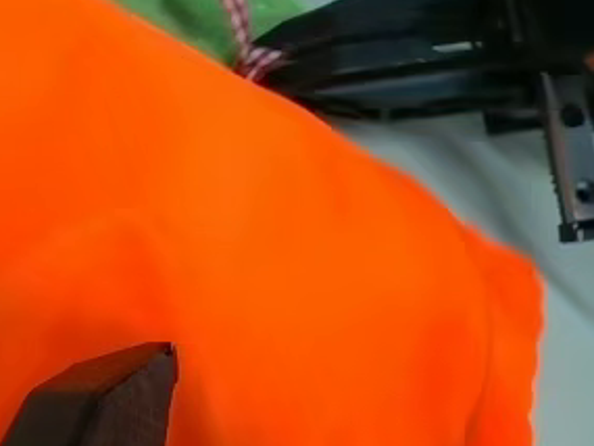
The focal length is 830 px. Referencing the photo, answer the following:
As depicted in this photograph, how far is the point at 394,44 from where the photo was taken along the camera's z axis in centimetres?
22.2

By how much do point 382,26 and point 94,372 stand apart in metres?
0.16

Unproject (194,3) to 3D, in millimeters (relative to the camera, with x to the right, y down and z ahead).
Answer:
(-28, -61, 239)

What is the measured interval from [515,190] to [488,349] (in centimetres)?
10.2

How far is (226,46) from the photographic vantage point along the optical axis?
23.4cm

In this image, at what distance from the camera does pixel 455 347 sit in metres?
0.15

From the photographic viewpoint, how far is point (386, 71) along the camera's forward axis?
222 mm

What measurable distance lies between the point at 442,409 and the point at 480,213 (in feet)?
0.34

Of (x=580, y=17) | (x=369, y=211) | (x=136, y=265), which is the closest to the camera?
(x=136, y=265)

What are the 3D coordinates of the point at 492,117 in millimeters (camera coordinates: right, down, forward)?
(59, -31, 248)

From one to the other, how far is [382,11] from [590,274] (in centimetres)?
9.5

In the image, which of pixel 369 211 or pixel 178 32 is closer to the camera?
pixel 369 211

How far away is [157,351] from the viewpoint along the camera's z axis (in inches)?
3.83

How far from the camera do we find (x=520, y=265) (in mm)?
194

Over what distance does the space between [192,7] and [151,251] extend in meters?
0.13

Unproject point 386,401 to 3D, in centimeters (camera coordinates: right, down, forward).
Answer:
(1.5, 3.1, 13.8)

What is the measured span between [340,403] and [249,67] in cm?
11.7

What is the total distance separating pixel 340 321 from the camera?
140 mm

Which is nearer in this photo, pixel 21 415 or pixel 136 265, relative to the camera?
pixel 21 415

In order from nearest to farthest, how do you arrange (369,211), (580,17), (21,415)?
(21,415) → (369,211) → (580,17)

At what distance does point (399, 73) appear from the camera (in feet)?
0.73

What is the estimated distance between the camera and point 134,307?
12.1 cm

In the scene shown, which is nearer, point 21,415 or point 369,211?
point 21,415
